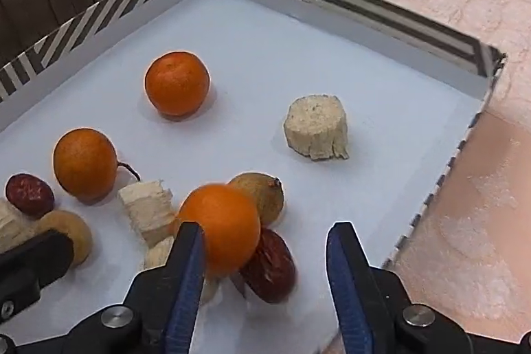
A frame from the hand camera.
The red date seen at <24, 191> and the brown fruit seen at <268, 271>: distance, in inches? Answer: Somewhere around 4.8 inches.
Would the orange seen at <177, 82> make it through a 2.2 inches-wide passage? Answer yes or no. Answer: Yes.
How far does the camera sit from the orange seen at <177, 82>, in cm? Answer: 20.5 centimetres from the camera.
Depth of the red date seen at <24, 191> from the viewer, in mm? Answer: Roughly 177 millimetres from the viewpoint.
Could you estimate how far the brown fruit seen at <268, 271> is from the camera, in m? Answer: I'd say 0.145 metres.
